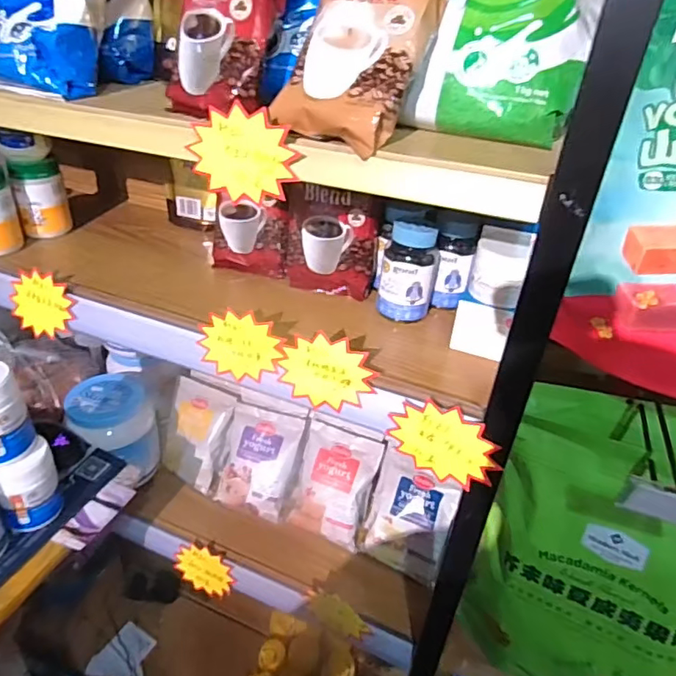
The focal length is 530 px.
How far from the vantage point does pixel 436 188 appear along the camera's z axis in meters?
0.425

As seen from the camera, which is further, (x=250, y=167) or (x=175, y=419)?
(x=175, y=419)

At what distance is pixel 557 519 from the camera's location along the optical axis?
58.3cm

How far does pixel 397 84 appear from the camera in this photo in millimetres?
405

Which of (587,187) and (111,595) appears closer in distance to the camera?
(587,187)

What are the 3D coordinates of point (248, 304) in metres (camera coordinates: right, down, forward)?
(-0.111, -0.041, 0.646)

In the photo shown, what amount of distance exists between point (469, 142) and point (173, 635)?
4.529ft

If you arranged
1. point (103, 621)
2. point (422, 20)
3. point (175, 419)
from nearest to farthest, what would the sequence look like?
point (422, 20), point (175, 419), point (103, 621)

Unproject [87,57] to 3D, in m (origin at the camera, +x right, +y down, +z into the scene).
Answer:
(-0.254, -0.284, 0.515)

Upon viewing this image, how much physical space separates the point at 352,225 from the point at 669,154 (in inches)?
12.33

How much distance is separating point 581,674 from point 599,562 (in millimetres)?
155

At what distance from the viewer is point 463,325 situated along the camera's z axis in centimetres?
57.1

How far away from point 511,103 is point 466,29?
0.071 meters

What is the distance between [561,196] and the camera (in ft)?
1.226

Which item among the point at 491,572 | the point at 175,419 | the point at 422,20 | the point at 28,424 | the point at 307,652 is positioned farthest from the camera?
the point at 307,652

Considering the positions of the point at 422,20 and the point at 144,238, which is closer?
the point at 422,20

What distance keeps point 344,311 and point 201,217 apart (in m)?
0.293

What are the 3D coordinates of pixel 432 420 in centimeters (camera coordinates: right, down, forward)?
(8.8, 7.7, 50.1)

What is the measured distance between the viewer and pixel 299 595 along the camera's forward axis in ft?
2.419

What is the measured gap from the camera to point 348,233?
62.0 centimetres

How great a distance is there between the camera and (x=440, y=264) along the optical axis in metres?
0.630

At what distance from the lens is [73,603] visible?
1201 millimetres

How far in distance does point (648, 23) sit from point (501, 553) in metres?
0.533
